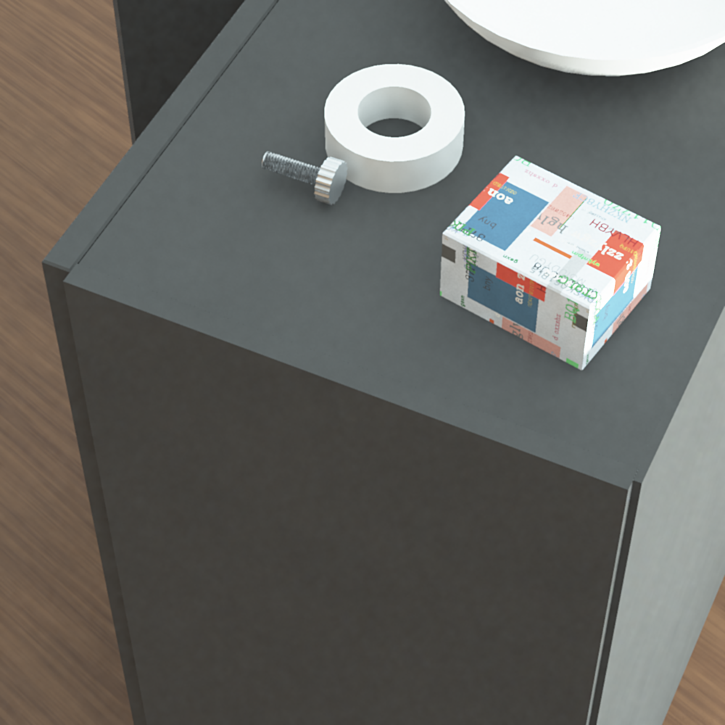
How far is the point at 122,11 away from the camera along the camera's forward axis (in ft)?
3.546

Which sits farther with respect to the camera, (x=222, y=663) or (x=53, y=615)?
(x=53, y=615)

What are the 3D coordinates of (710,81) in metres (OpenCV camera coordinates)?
(0.156, -0.126, 0.861)

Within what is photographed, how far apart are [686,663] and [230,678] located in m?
0.406

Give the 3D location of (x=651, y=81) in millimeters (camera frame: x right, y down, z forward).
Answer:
(130, -126, 861)

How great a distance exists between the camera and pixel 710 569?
1.189 meters

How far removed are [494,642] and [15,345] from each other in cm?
71.3

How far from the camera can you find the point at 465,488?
2.514 ft

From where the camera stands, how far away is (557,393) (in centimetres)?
74.9

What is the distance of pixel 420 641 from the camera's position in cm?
87.2

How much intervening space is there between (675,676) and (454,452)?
0.526 metres

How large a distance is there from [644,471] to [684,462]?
116mm

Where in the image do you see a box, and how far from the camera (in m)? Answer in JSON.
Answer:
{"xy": [548, 261], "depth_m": 0.741}

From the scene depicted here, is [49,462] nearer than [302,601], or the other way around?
[302,601]

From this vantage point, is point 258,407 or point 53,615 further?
point 53,615

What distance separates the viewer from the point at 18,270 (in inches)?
59.59

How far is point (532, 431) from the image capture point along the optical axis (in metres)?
0.736

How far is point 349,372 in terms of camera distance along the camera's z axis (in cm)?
75.5
